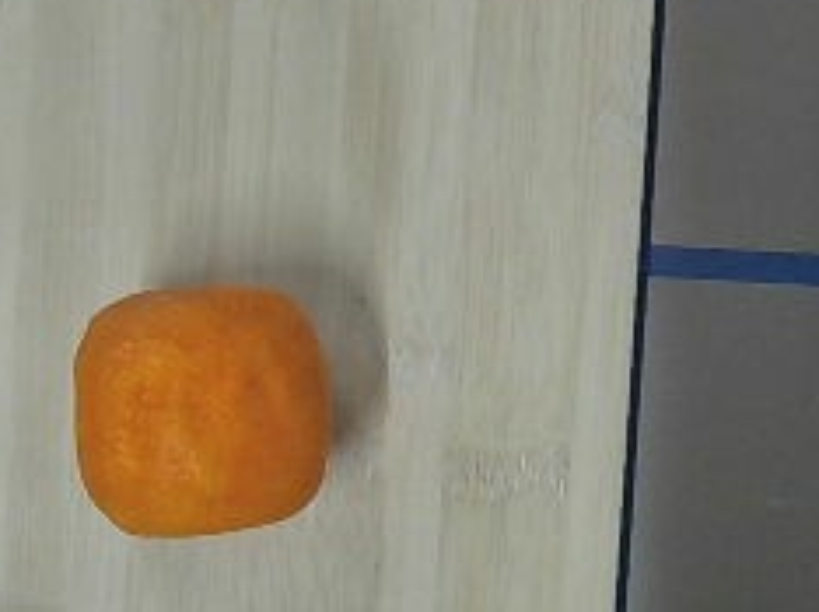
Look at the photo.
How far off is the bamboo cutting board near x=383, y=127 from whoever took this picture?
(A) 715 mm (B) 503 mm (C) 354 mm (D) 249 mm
(B)

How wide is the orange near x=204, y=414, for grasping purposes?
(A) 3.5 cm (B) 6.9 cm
(B)

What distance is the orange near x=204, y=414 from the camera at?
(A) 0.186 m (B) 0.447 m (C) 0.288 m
(B)

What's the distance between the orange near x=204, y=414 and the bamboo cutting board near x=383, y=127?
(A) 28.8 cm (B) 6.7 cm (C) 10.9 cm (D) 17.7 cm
(C)

